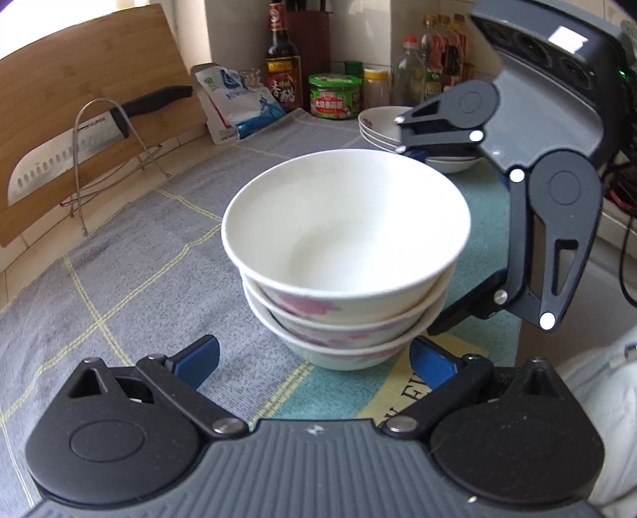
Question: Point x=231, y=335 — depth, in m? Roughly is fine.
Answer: Roughly 0.19 metres from the viewpoint.

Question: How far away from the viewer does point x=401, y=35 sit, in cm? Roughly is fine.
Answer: Its depth is about 47 centimetres.

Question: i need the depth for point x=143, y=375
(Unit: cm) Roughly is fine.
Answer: The depth is 8 centimetres.

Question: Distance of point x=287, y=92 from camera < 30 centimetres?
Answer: No

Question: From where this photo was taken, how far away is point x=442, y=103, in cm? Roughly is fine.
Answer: Close to 15 centimetres.

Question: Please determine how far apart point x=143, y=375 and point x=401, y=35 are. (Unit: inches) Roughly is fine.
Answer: About 27 inches apart.

